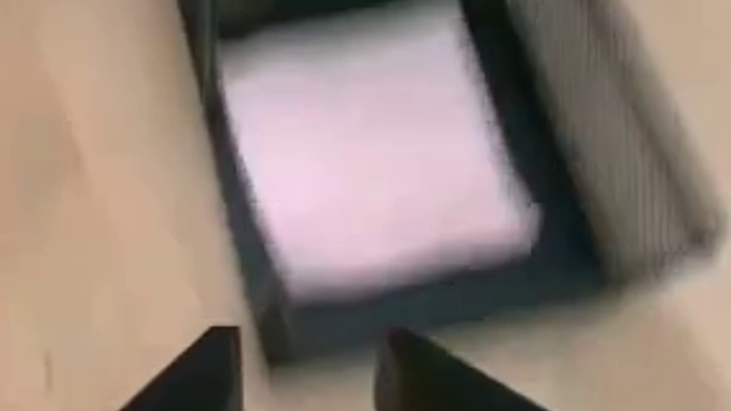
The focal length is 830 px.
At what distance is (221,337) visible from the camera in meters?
0.10

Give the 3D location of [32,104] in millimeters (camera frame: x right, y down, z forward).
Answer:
(-100, -30, 237)

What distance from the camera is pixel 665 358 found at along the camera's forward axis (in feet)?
0.83

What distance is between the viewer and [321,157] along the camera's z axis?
242 mm

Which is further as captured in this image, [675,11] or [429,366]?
[675,11]

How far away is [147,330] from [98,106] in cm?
7.0

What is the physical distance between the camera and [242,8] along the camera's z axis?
24.7 cm

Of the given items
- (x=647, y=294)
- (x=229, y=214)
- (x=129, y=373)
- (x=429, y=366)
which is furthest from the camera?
(x=647, y=294)

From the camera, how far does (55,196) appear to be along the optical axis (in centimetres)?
22.8

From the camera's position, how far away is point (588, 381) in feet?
0.81

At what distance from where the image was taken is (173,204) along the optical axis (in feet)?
0.77

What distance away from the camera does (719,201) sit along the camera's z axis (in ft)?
0.91

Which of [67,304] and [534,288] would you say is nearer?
[67,304]

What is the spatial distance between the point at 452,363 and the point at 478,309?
14.4 cm

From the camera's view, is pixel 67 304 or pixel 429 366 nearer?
pixel 429 366

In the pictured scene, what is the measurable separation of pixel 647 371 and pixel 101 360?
15.4 cm

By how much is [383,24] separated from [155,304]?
110 mm

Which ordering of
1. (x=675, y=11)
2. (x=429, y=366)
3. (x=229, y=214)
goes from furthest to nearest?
(x=675, y=11)
(x=229, y=214)
(x=429, y=366)

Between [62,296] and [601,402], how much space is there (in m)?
0.15

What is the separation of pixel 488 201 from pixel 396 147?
0.102 ft

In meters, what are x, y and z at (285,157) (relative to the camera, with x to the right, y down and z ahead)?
(-0.024, -0.014, 0.238)

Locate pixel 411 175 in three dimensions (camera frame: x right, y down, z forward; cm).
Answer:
(1.2, -0.9, 25.0)

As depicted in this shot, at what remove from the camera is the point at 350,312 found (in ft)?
0.75
